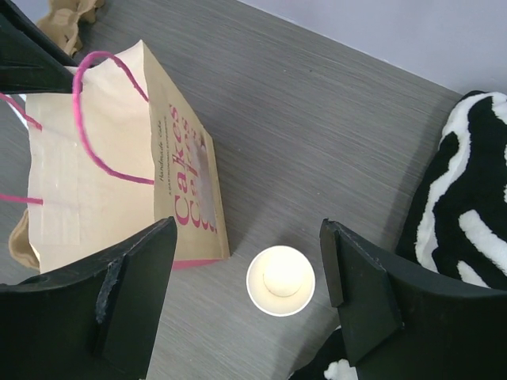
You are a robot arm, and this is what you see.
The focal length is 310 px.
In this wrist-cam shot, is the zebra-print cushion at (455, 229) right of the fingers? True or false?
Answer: true
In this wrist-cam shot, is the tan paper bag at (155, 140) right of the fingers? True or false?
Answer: false
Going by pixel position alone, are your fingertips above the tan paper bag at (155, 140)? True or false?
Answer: false
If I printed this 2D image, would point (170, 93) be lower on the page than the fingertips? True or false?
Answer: false
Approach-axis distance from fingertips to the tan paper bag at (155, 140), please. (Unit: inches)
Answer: 4.6 inches
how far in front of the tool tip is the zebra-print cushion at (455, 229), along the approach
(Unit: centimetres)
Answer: 11.5 centimetres
